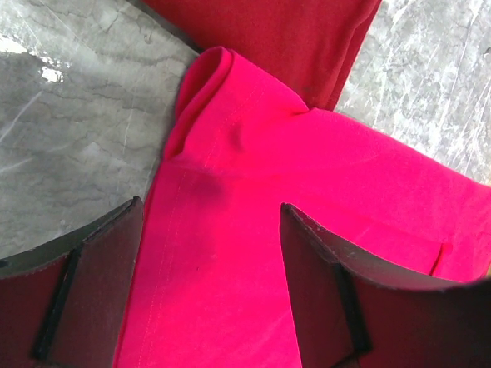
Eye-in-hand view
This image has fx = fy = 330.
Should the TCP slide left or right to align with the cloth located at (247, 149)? Right
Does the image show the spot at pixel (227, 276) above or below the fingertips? Below
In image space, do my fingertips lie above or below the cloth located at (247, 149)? Below
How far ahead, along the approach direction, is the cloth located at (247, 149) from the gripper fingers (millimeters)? Around 48 mm
